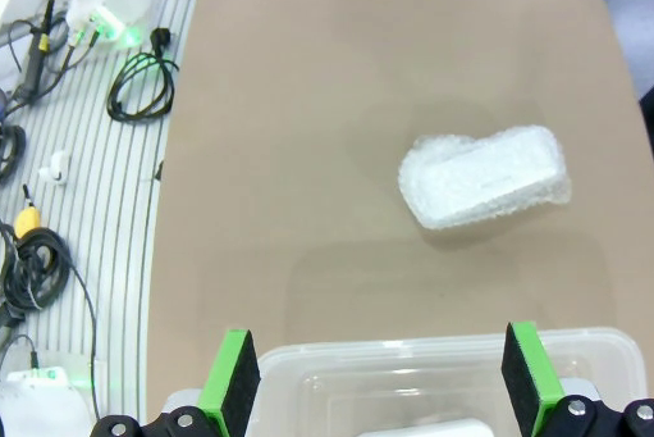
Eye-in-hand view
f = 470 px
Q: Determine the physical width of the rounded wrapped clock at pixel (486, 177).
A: 2.9 inches
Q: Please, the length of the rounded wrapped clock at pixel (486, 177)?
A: 6.2 inches
